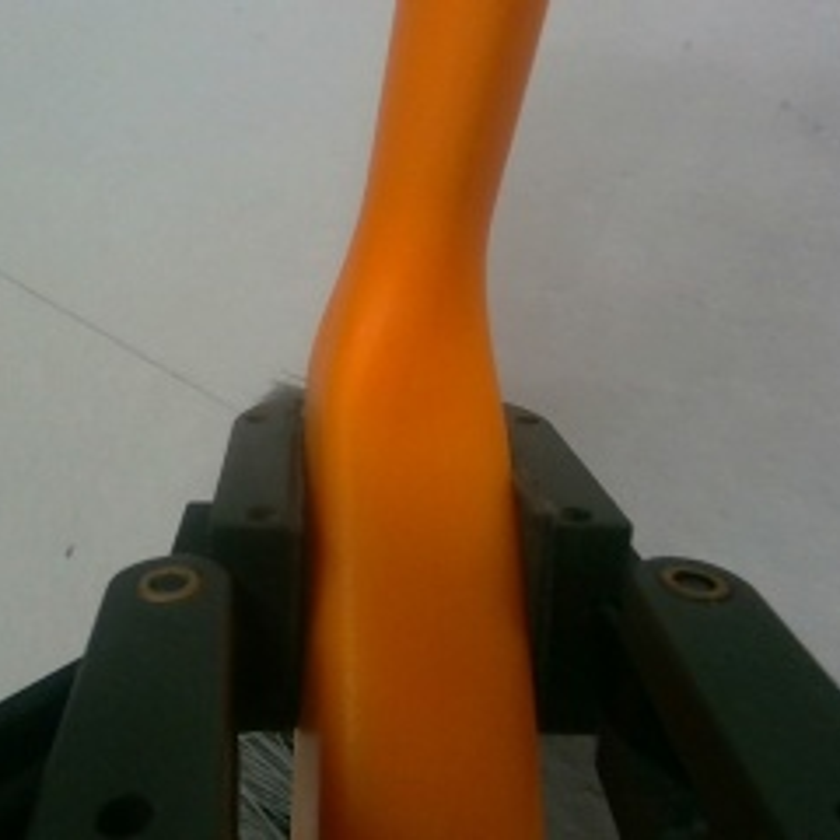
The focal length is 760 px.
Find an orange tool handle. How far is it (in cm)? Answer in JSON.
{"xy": [418, 768], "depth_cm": 6.8}
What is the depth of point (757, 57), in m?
0.127
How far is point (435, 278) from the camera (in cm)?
9.2
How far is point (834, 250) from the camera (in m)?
0.112
